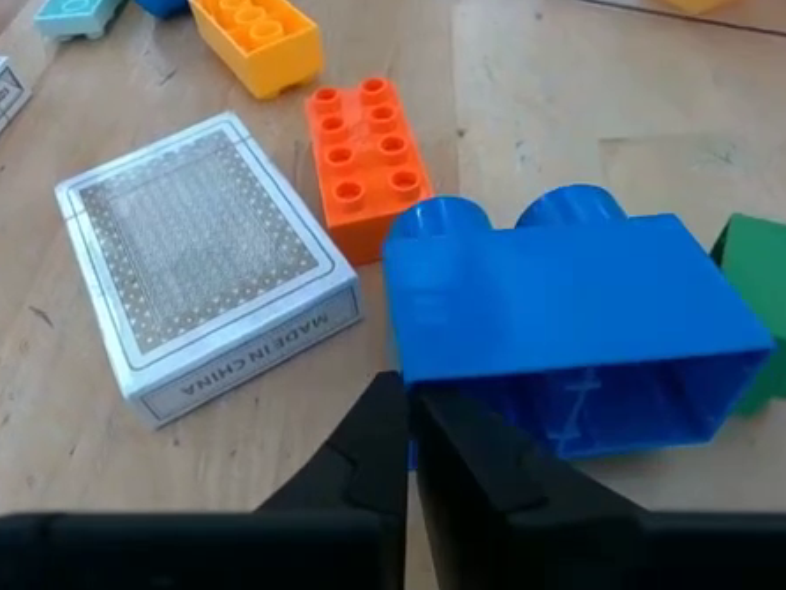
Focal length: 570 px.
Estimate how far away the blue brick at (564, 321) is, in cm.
10.5
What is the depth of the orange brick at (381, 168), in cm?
17.3
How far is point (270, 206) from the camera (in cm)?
16.8
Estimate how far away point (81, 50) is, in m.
0.278
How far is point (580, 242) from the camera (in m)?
0.117
